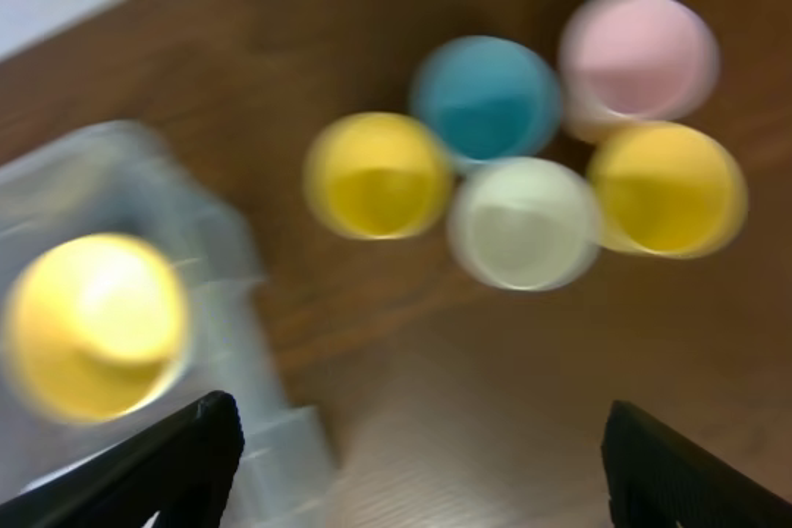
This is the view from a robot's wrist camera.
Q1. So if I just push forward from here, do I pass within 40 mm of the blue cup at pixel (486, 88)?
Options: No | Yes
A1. No

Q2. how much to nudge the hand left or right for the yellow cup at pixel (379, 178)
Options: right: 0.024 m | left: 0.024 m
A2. left: 0.024 m

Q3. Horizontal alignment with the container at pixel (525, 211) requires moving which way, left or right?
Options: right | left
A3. right

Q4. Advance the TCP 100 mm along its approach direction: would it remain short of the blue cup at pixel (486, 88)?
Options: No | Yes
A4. Yes

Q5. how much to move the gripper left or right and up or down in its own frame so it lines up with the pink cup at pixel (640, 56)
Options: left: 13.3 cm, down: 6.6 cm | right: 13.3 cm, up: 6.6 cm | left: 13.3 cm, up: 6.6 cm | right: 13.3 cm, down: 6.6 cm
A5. right: 13.3 cm, up: 6.6 cm

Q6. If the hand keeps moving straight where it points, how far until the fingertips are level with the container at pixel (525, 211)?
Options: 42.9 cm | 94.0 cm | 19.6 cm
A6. 19.6 cm

